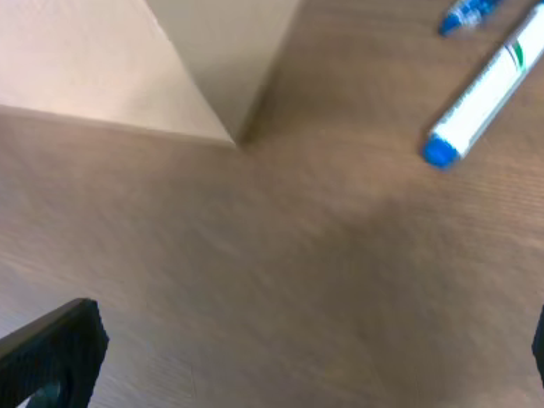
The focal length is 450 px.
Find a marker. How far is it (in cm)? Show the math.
Pixel: (459, 128)
Opposite edges: (498, 52), (525, 75)
Size in pixels = sqrt((525 - 498)^2 + (75 - 52)^2) = 35 px
Physical size: about 1.7 cm
Depth = focal length * physical size / size in pixels = 450 * 1.7 / 35 = 21.9 cm
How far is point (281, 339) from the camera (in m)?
0.18
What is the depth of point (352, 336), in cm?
17.9
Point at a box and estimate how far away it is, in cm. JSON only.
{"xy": [99, 13], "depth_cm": 17.1}
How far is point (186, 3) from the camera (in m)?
0.18
